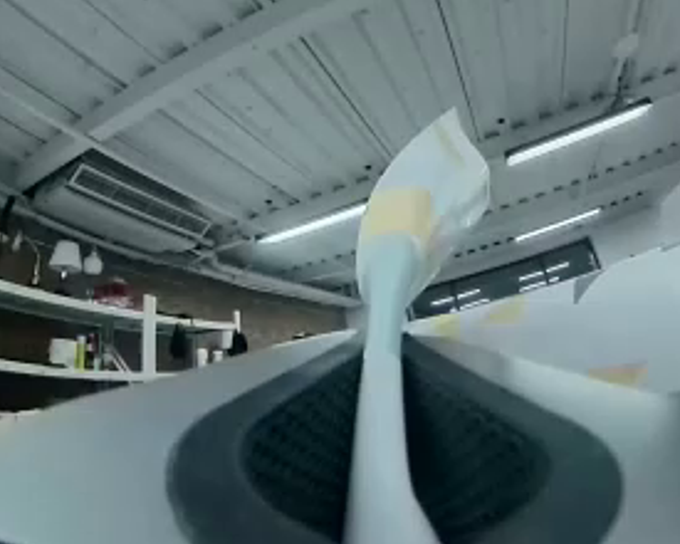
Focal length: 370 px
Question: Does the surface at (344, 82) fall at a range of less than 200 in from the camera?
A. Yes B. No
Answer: A. Yes

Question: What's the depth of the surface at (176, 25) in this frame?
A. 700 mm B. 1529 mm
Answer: B. 1529 mm

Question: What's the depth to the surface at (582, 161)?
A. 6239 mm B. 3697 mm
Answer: B. 3697 mm

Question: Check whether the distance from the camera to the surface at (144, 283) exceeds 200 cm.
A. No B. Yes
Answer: B. Yes

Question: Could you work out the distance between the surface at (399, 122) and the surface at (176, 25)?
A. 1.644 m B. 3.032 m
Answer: A. 1.644 m

